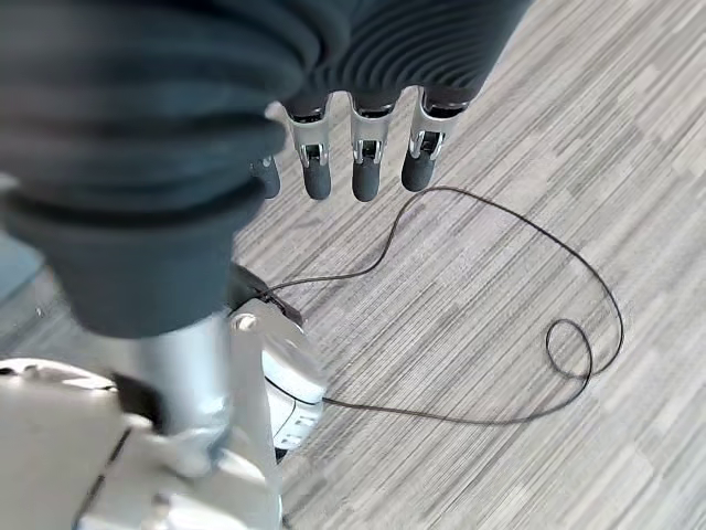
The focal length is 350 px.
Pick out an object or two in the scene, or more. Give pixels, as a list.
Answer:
- wood-pattern floor (531,220)

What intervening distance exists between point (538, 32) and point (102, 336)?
86.2 centimetres

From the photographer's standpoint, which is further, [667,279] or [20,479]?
[667,279]

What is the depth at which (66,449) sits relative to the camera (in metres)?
0.114

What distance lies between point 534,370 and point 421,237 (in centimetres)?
31.3

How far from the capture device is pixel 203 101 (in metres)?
0.047

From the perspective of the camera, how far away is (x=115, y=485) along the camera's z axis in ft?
0.367

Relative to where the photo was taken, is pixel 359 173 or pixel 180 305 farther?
pixel 359 173

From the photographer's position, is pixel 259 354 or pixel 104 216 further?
pixel 259 354

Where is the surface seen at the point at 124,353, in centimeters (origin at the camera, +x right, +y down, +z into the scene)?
(-4.0, 1.4, 6.6)

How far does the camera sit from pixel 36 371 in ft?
0.448

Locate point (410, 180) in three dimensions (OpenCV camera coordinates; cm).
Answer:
(3.7, -5.1, 17.5)

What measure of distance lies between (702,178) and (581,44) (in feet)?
1.171

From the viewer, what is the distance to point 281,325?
437 mm

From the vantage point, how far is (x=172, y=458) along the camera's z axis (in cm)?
9.2

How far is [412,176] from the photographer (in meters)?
0.168

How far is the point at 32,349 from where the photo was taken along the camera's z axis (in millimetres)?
504

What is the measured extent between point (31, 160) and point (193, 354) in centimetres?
4.2
